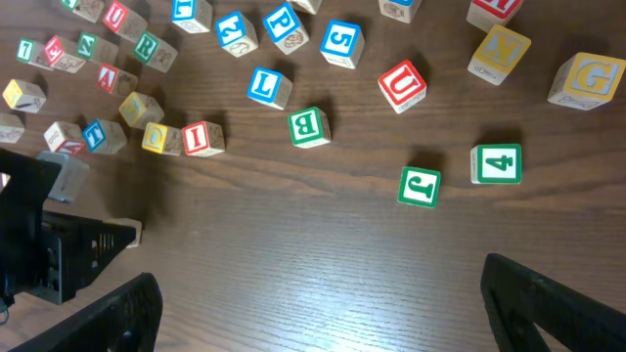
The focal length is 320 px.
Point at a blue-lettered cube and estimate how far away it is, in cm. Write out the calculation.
Pixel: (270, 84)
Edges: (250, 81), (289, 95)
Size in pixels = sqrt((289 - 250)**2 + (95 - 81)**2) = 41 px
True size ~ 4.0 cm
Depth = focal length * true size / size in pixels = 320 * 4.0 / 41 = 31.2 cm
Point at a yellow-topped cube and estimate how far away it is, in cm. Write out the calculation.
Pixel: (505, 45)
Edges: (481, 43), (514, 65)
Size in pixels = sqrt((514 - 481)**2 + (65 - 43)**2) = 40 px
True size ~ 3.0 cm
Depth = focal length * true size / size in pixels = 320 * 3.0 / 40 = 24.0 cm
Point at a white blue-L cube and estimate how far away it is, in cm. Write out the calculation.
Pixel: (284, 24)
Edges: (271, 37), (299, 20)
Size in pixels = sqrt((299 - 271)**2 + (37 - 20)**2) = 33 px
True size ~ 3.0 cm
Depth = focal length * true size / size in pixels = 320 * 3.0 / 33 = 29.1 cm
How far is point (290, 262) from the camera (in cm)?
32.4
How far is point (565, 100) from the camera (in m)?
0.243
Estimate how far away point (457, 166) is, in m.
0.278
